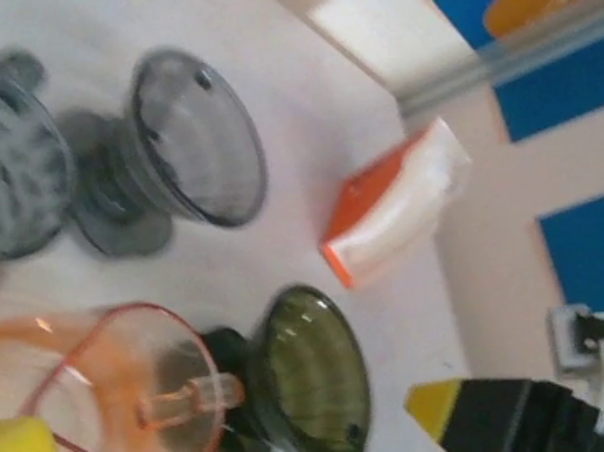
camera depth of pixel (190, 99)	39.0 cm
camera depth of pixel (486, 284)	87.1 cm
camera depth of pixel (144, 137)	31.4 cm
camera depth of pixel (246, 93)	57.1 cm
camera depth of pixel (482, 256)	88.0 cm
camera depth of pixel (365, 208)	59.1 cm
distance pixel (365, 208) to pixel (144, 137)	30.8 cm
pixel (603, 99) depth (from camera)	83.8 cm
